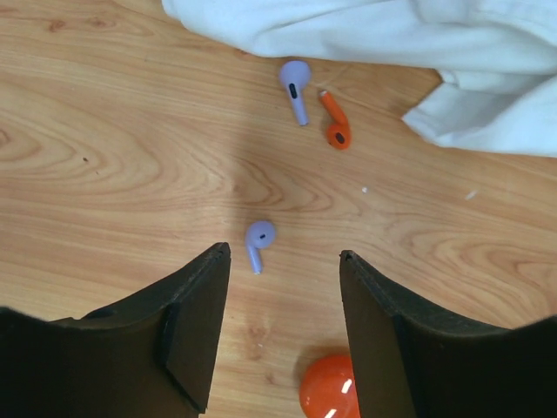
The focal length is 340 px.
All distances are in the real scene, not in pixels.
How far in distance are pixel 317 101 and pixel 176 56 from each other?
7.9 centimetres

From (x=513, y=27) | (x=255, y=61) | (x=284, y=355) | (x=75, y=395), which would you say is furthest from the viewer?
(x=284, y=355)

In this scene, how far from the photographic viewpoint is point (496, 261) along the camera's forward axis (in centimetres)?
21.1

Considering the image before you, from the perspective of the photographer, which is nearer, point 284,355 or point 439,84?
point 439,84

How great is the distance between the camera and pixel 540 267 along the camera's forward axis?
213mm

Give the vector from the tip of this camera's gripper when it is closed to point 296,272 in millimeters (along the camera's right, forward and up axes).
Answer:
(8, 60, -18)

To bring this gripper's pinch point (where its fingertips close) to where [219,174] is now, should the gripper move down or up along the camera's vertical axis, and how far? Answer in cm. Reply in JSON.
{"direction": "up", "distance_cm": 4.0}

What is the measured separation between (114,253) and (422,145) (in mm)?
193

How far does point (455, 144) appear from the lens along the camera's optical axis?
17.3 centimetres

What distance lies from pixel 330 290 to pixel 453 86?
0.447 feet

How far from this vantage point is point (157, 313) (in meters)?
0.075

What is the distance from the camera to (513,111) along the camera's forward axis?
0.525ft

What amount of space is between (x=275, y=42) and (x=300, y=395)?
20.6 cm

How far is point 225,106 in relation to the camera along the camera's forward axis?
187mm

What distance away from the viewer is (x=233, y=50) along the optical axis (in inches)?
7.09

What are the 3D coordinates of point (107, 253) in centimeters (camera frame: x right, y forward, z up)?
(-10.7, 20.4, -2.5)

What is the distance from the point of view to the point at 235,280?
0.210 m

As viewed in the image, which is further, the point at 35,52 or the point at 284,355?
the point at 284,355

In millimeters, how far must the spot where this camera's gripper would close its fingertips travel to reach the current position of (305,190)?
59

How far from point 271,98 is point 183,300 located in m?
0.133

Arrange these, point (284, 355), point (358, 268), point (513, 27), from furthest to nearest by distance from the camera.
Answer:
point (284, 355) > point (513, 27) > point (358, 268)

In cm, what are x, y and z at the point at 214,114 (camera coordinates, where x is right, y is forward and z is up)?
(-3.8, 18.7, 5.4)

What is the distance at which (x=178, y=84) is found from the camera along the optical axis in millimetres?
183

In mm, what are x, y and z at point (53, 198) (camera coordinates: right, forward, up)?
(-134, 196, 8)

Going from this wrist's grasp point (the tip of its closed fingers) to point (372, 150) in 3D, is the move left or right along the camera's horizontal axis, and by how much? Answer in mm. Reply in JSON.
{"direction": "right", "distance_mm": 52}

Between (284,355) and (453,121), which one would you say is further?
(284,355)
